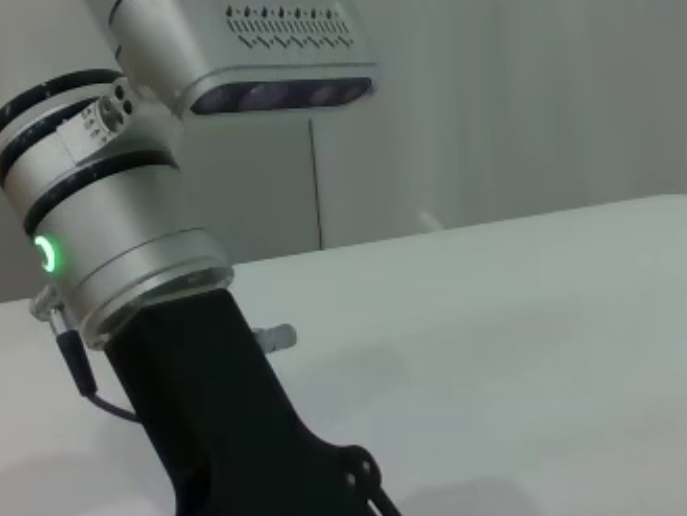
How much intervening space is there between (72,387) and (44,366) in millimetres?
32

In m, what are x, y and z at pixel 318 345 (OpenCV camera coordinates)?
(-0.013, 0.047, 0.681)

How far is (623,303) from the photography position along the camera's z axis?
0.716m

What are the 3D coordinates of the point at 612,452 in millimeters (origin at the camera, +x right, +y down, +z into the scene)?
(122, 88, 569)

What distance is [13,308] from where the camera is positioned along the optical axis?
2.450 feet

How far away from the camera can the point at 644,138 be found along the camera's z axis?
1.157 m

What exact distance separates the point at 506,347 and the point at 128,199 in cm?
29.3

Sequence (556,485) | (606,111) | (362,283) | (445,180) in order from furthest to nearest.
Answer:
(445,180) → (606,111) → (362,283) → (556,485)

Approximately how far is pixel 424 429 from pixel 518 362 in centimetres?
8.3

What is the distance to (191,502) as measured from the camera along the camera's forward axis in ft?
1.320

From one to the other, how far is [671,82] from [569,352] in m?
0.513

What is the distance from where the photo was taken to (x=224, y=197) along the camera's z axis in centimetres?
209.3

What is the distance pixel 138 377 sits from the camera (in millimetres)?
415

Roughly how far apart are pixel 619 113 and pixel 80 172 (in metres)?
0.839

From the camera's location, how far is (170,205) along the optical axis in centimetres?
43.8

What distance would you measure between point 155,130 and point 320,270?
34.3 cm

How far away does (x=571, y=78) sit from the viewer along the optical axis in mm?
1260

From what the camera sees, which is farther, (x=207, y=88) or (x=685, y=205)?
(x=685, y=205)

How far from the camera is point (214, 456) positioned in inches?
15.71

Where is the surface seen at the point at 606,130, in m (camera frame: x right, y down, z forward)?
(0.255, -0.124, 1.213)

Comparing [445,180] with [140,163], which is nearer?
[140,163]

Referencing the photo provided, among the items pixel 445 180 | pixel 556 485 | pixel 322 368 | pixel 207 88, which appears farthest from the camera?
pixel 445 180
